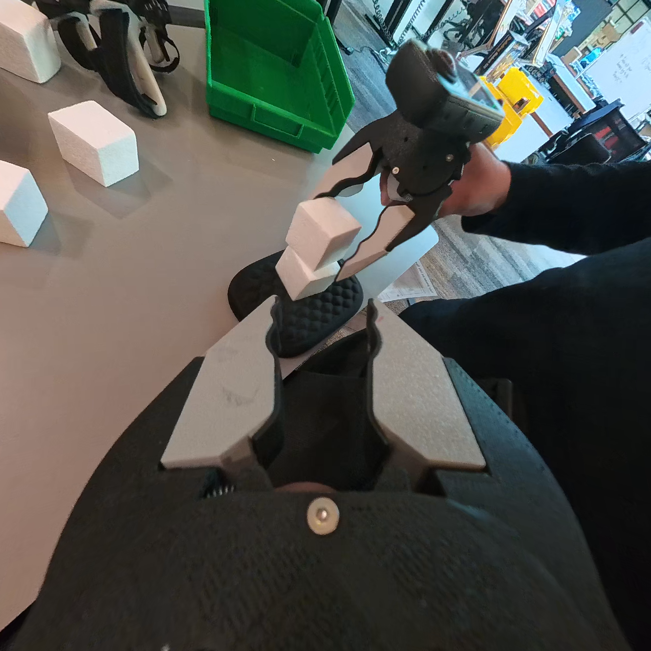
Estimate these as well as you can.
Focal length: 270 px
Q1. Give me the depth of the surface at (360,139). Report lengths in cm.
A1. 25.6 centimeters

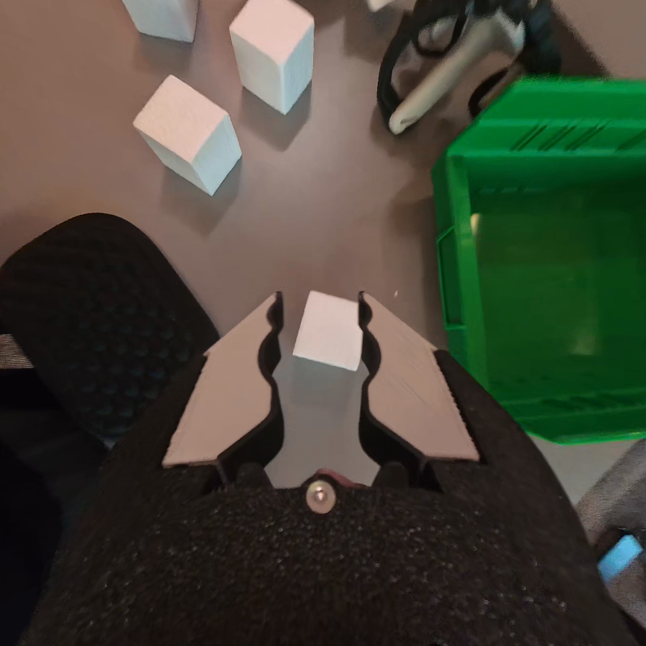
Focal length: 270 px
Q2. Give me the depth of the surface at (3,181). Report lengths in cm.
A2. 23.1 centimeters

